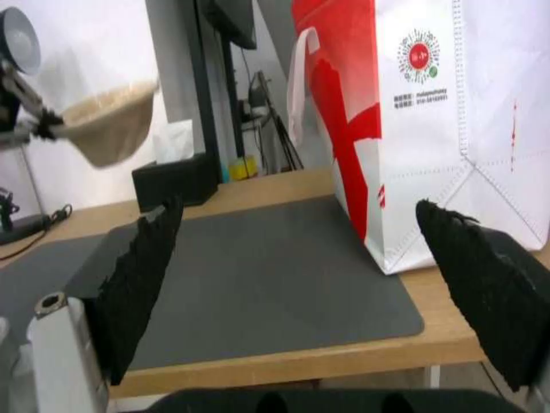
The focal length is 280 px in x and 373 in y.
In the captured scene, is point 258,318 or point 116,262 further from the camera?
point 258,318

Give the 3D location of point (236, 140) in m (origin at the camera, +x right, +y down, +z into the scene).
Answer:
(-0.222, -0.277, 1.560)

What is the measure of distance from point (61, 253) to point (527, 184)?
86.3 cm

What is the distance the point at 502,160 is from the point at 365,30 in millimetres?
198

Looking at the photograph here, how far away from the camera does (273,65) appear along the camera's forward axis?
2917 millimetres

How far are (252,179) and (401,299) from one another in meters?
0.629

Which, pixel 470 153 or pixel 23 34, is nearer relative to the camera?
pixel 470 153

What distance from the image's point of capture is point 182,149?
2.668 feet

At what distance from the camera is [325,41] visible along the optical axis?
0.363m

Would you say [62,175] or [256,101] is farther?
[256,101]

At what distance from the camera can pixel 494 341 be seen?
86mm

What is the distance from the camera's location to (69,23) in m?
0.865

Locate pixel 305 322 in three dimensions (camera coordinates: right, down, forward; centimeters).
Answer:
(3.4, 10.3, 32.9)

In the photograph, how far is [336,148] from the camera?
392mm

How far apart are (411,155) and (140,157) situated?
0.885 m

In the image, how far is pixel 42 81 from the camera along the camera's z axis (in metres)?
0.910

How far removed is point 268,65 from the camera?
2.918 m
